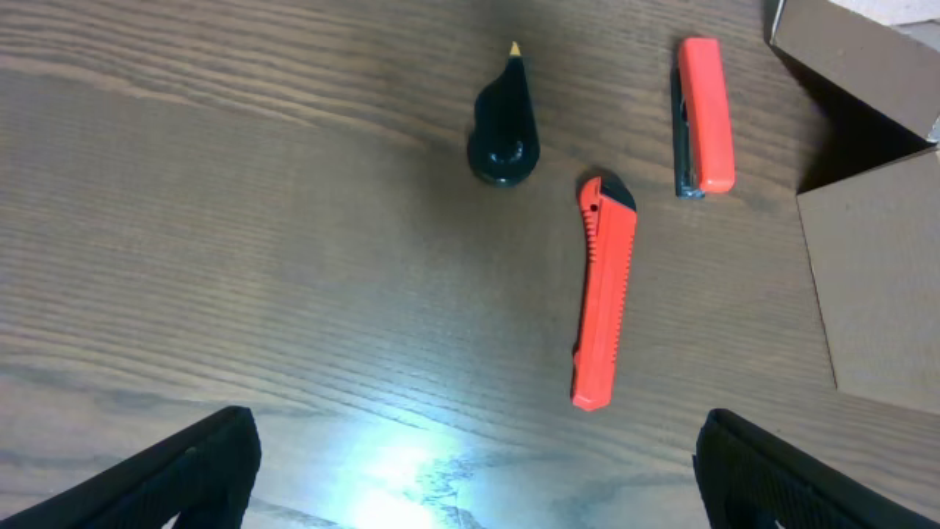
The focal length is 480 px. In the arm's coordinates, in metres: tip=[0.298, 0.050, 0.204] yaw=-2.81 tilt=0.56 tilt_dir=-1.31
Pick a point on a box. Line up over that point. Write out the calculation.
Box: at (867, 41)
Spot straight below the gripper: (456, 352)
Error right in the image ≈ 0.221 m
Error up in the image ≈ 0.174 m
Image right, in the arm's axes = (cos(yaw), sin(yaw)) = (cos(-2.81), sin(-2.81)) = (-0.946, -0.326)
Image up, in the arm's axes = (-sin(yaw), cos(yaw)) = (0.326, -0.946)
Move = error right * image right + error up * image up = 0.221 * (-0.946, -0.326) + 0.174 * (0.326, -0.946) = (-0.152, -0.237) m
Goal = tip + move = (0.298, 0.050) + (-0.152, -0.237) = (0.146, -0.187) m
Length of the move = sqrt((-0.152)^2 + (-0.237)^2) = 0.282 m
Lined up to begin with (within 0.02 m)? 0.282 >= 0.02, so no
